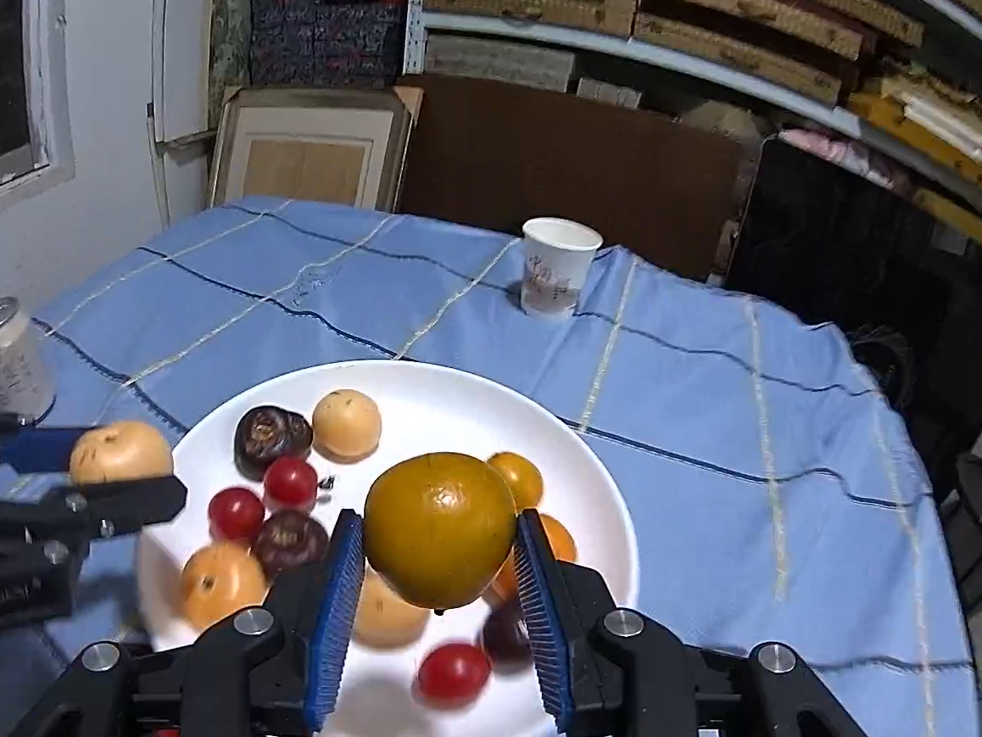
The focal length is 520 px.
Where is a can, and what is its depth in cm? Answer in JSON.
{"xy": [2, 348], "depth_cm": 27.0}
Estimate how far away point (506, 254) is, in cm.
59.4
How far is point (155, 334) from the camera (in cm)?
41.4
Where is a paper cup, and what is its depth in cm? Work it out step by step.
Position in the image: (557, 248)
Opposite edges: (524, 266), (588, 269)
Size in pixels = sqrt((588 - 524)^2 + (269 - 266)^2) = 64 px
True size ≈ 5.9 cm
Depth = focal length * true size / size in pixels = 520 * 5.9 / 64 = 47.9 cm
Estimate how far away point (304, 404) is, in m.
0.328
